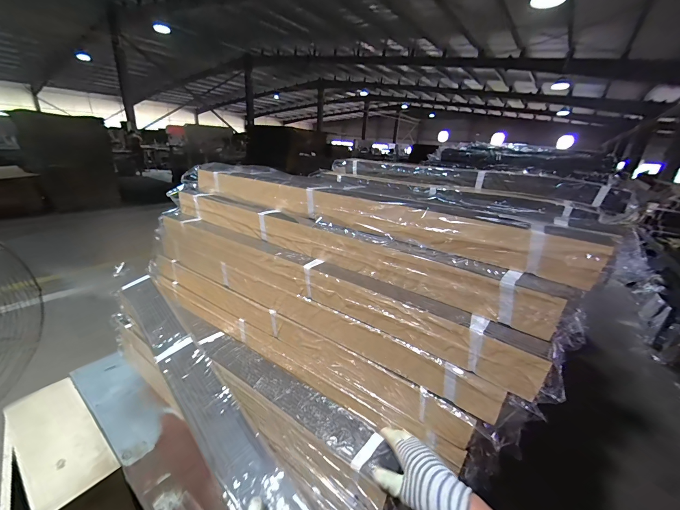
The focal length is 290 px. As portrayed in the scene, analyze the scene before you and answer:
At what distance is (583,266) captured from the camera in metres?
0.401

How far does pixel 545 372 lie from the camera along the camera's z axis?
365 mm

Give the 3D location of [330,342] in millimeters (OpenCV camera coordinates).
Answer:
(-20, 177, 586)

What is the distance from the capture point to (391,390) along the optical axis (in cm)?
52.1

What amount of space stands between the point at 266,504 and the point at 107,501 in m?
0.719

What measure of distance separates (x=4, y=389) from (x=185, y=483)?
812 millimetres

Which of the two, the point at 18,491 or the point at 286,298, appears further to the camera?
the point at 18,491

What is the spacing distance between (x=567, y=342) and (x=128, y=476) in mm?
1093

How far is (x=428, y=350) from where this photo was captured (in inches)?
18.28

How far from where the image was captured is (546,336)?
402 mm

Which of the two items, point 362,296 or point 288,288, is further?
point 288,288

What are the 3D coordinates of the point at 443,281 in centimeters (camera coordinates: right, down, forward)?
(16.8, 4.3, 46.9)

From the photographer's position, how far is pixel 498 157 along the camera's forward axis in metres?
1.909

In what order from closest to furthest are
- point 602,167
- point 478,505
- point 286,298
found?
point 478,505 → point 286,298 → point 602,167

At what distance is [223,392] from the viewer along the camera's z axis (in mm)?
556

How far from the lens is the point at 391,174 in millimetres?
1237

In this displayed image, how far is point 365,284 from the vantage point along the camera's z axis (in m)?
0.558

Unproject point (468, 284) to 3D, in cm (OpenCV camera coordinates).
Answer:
(19.8, 4.6, 44.4)

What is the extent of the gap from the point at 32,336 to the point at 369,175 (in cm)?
144.3

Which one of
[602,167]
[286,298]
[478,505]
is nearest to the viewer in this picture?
[478,505]

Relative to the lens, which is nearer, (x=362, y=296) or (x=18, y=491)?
(x=362, y=296)

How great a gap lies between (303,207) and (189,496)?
778 millimetres

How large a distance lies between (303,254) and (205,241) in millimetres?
292
